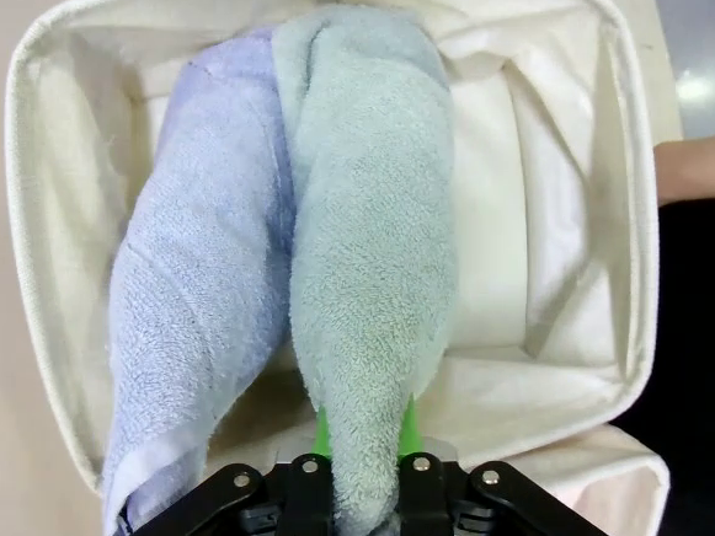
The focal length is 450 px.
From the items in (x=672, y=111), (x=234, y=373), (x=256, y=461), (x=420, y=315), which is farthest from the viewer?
(x=672, y=111)

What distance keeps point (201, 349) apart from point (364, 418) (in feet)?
0.199

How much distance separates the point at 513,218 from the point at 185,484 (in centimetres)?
24.9

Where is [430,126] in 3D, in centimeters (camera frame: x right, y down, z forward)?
(2.6, -5.2, 15.6)

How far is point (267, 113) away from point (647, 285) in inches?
7.95

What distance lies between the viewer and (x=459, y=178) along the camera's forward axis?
280 mm

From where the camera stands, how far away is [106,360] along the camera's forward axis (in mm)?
178

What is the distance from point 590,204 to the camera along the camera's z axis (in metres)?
0.242

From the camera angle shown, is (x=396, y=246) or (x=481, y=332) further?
(x=481, y=332)

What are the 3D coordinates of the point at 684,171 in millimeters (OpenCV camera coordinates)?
(257, -79, 280)

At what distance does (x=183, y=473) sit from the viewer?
12.3cm

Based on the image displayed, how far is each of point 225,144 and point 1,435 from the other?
1.101ft

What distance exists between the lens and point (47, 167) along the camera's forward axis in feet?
0.503

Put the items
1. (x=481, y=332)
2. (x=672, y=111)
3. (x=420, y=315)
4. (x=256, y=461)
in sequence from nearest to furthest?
(x=420, y=315)
(x=256, y=461)
(x=481, y=332)
(x=672, y=111)

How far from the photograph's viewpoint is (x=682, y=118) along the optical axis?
1.231 m

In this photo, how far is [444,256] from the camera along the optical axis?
0.144 metres

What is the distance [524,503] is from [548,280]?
0.720 ft

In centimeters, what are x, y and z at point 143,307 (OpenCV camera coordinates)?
(-6.9, 1.2, 13.3)

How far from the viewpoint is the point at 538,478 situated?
17.5 centimetres

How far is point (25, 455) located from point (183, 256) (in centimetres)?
30.9

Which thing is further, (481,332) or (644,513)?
(481,332)

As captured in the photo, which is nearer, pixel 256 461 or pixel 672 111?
pixel 256 461

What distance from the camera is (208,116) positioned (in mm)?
182
